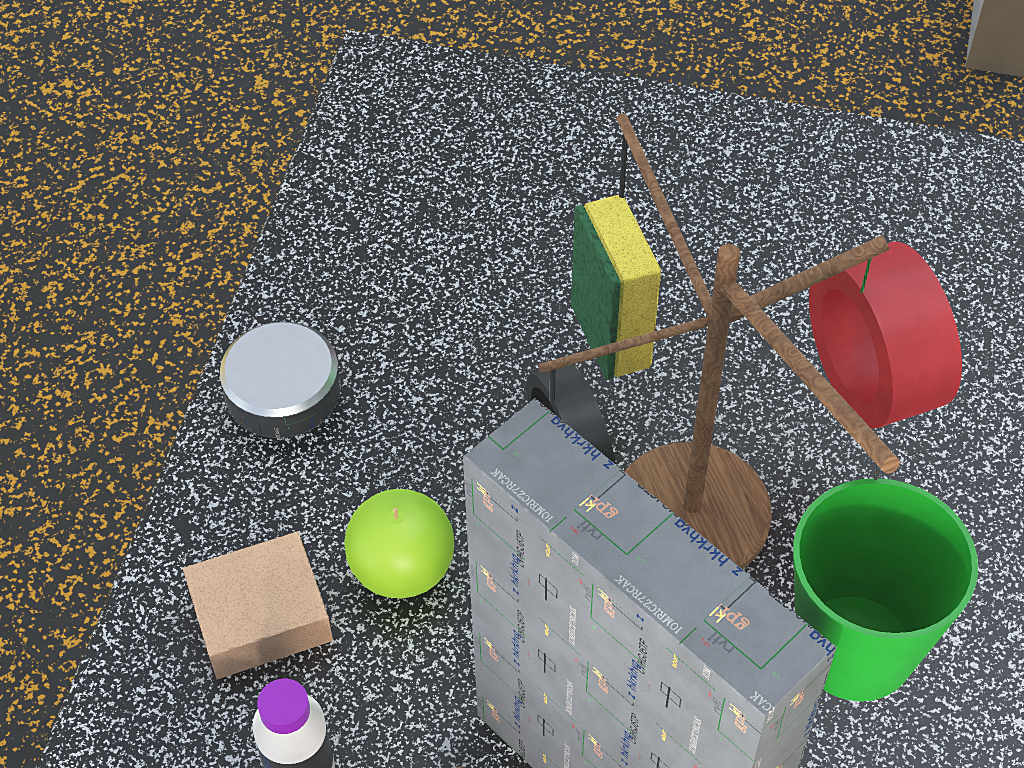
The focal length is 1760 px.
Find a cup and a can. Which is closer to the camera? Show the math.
Cup: pixel (880, 580), depth ≈ 93.5 cm
Can: pixel (280, 379), depth ≈ 126.0 cm
Comparison: 93.5 < 126.0
Closer: cup
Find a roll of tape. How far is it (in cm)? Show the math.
Position in the image: (897, 332)
Opposite edges: (861, 263), (913, 415)
Apparent size = √((913 − 861)² + (415 − 263)²) = 161 px
Real size ≈ 10.1 cm
Distance from the camera = focal length × real size / apparent size = 1760 × 10.1 / 161 = 110.4 cm
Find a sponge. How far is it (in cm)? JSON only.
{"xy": [614, 283], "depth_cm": 112.8}
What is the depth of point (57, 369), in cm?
231.1
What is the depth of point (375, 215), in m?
1.395
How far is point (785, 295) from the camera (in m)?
1.043
